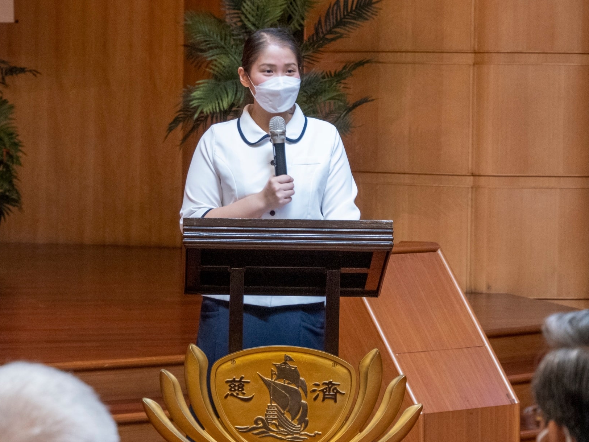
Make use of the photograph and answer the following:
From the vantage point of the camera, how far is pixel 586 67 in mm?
10627

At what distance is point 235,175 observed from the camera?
4.76 metres

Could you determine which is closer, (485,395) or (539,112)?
(485,395)

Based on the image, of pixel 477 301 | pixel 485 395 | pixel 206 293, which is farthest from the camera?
pixel 477 301

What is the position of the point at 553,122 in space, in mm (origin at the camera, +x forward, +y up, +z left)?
(10587, 557, -1458)

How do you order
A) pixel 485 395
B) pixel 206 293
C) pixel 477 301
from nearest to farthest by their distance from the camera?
1. pixel 206 293
2. pixel 485 395
3. pixel 477 301

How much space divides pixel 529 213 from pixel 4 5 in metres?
5.08

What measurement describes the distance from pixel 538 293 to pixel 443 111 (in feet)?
3.84

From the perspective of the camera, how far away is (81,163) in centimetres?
1563

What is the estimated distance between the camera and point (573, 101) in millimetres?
10619

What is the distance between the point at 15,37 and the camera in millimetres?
15400

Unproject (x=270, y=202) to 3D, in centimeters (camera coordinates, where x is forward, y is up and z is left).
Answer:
(429, 4, 5)

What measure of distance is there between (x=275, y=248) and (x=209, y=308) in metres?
0.76

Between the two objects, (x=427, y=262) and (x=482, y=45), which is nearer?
(x=427, y=262)

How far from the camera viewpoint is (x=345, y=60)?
11.1 m

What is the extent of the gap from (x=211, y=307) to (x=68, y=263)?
9.07 meters

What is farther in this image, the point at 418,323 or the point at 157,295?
the point at 157,295

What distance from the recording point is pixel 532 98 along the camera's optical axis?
10.6 meters

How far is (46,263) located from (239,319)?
31.3 ft

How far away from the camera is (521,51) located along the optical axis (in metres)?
10.5

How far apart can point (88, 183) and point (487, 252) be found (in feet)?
18.7

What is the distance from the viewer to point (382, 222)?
3.98 metres

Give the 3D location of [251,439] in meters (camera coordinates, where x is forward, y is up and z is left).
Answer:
(4.24, -0.49, 0.10)
